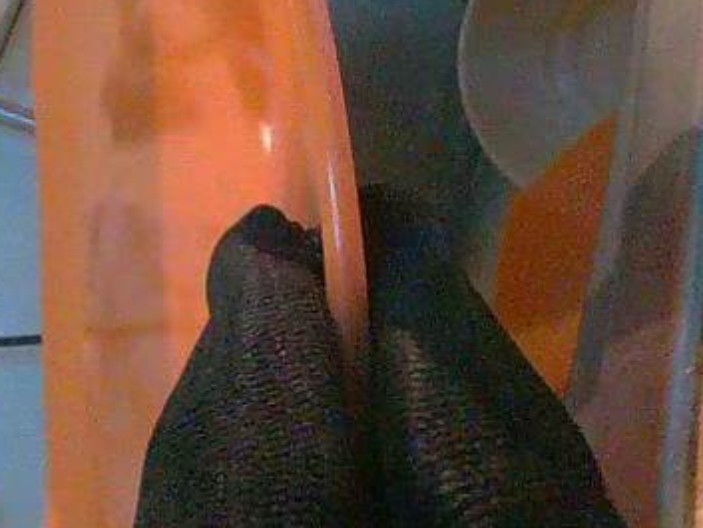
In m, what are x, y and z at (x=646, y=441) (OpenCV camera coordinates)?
(0.042, 0.025, 0.124)

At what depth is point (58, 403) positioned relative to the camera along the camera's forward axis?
0.852ft

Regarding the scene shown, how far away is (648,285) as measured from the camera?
0.134 meters

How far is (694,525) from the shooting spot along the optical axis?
0.116 meters

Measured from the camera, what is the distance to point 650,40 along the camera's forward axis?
0.505 ft

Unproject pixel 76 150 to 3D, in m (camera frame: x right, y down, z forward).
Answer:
(-0.085, -0.035, 0.242)

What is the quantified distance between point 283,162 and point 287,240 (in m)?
0.078

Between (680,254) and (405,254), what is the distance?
6.7cm

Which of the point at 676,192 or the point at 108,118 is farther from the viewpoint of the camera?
the point at 108,118

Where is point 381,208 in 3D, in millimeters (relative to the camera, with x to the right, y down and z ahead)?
(3, -6, 88)

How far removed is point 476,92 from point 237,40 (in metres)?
0.342

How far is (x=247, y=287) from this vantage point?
7.7 cm

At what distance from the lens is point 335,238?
0.259 feet

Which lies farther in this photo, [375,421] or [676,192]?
[676,192]

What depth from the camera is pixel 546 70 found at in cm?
47.9

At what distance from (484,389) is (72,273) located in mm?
210

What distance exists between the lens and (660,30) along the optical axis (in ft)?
0.499

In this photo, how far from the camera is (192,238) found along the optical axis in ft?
0.639

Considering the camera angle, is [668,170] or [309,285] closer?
[309,285]

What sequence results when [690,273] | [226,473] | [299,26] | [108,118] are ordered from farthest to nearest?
1. [108,118]
2. [690,273]
3. [299,26]
4. [226,473]

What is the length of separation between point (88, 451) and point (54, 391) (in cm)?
2.9

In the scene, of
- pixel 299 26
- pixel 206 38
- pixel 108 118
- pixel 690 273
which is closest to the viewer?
pixel 299 26
